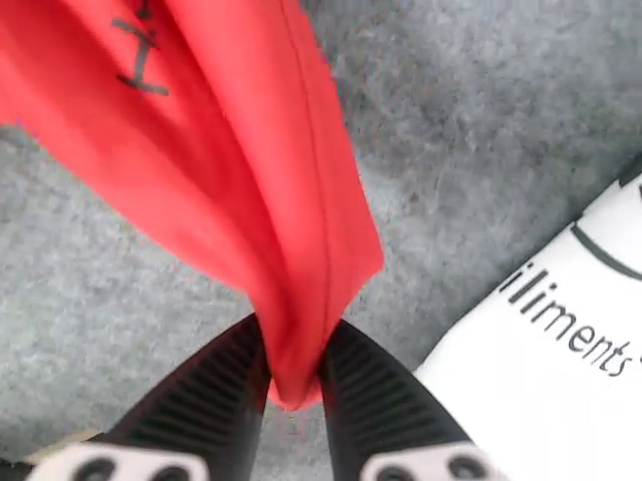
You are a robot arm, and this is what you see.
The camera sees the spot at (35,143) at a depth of 18.7 cm.
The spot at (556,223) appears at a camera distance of 19.5 cm.
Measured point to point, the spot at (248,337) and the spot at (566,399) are 16.4 cm apart.
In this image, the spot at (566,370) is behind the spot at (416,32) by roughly 3.4 cm.
